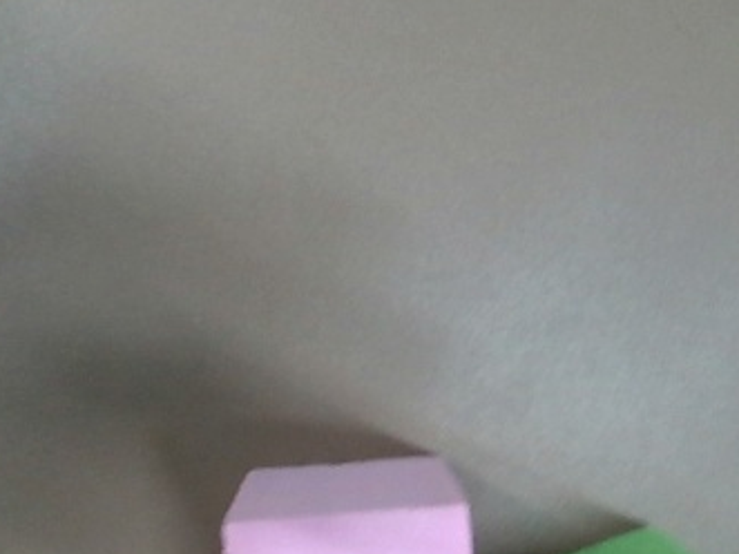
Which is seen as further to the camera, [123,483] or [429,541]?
[123,483]

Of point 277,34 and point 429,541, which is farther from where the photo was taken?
point 277,34

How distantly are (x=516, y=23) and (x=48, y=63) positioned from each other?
147 mm

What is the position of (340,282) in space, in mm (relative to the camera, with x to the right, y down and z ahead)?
(-9, 2, 275)

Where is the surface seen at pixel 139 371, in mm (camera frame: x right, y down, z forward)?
(-73, 30, 271)

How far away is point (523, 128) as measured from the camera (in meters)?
0.278

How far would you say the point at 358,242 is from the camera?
275 mm

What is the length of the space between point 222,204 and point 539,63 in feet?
0.357

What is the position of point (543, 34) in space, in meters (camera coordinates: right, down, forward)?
(0.054, -0.075, 0.278)

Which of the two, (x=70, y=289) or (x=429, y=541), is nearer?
(x=429, y=541)

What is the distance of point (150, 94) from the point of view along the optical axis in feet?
0.892

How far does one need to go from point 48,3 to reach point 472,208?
0.147m

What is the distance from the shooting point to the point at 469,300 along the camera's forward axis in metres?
0.277

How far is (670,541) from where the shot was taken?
26.5cm

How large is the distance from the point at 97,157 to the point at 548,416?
16.5 centimetres

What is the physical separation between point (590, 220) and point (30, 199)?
0.177 m

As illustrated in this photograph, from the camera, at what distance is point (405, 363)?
27.6cm

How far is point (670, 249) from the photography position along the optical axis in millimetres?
280

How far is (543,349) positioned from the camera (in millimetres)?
278

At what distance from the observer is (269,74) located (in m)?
0.274

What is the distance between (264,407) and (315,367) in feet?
0.068
